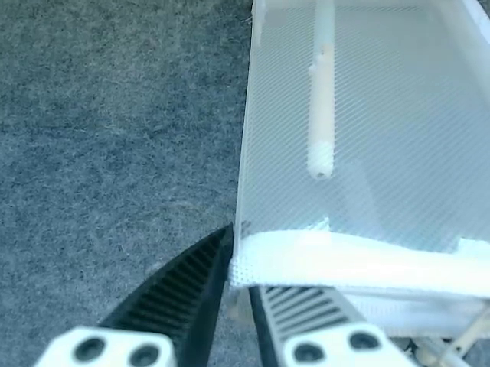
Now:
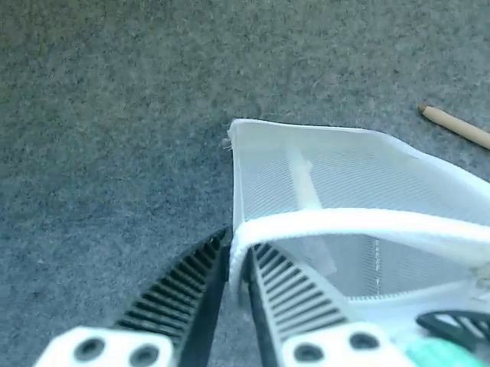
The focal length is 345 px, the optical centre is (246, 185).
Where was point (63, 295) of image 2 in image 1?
[15, 222]
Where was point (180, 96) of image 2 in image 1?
out of view
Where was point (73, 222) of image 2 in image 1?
[43, 128]
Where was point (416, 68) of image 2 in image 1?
out of view
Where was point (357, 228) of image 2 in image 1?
moved
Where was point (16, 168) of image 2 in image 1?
out of view
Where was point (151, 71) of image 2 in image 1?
out of view
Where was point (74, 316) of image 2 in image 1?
[25, 251]
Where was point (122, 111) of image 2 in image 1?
out of view
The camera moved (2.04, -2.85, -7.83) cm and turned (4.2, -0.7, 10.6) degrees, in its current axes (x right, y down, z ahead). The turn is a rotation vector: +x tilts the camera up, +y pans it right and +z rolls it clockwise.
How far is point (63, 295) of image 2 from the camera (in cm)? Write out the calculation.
In image 1: (15, 222)
Lens distortion: small
Corrected for the turn = (15, 222) rotated by (-4.2, 0.7, -10.6) degrees = (31, 289)
Shift in x = 31 - 63 = -32 px
Pixels from centre = 31 - 246 = -215 px
Depth = (focal length * move right - pixels from centre * move ahead) / shift = (345 * 2.04 - (-215) * (-7.83)) / (-32) = (703.8 - 1683.45) / (-32) = -979.65 / (-32) = 30.6 cm
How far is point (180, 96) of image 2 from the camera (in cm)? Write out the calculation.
In image 1: out of view, so can't triangulate
Depth by eye ~ 33.0 cm
